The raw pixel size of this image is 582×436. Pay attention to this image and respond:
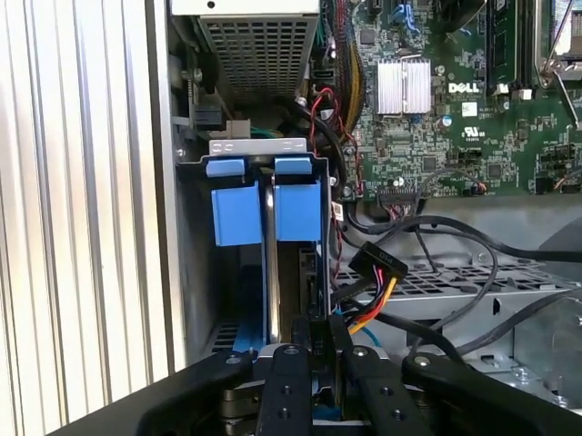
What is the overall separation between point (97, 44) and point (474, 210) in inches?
14.22

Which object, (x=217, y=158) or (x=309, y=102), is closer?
(x=217, y=158)

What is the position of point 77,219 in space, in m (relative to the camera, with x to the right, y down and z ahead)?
(-0.191, -0.003, 0.318)

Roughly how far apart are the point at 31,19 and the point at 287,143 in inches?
11.49

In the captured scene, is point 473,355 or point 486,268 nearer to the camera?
point 473,355

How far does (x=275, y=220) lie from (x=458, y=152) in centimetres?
21.2

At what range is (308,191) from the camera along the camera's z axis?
166 millimetres

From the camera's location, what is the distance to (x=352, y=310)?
0.213 m

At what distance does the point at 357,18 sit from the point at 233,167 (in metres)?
0.212

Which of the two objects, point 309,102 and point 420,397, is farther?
point 309,102

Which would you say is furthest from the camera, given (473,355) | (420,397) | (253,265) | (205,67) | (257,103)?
(253,265)

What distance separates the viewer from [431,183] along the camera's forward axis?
0.306 metres

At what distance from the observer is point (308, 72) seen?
295 mm

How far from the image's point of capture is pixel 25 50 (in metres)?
0.303

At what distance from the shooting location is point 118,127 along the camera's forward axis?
1.030ft

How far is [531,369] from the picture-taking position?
218mm

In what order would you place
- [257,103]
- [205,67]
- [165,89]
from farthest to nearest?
[257,103] → [205,67] → [165,89]

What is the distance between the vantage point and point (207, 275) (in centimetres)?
22.6

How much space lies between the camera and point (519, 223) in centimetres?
32.5

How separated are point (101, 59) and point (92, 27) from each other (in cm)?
2.7

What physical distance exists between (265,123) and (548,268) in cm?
24.8

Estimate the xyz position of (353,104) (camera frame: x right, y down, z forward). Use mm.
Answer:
(41, -78, 237)

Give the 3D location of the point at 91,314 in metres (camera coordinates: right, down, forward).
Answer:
(-0.184, 0.085, 0.327)
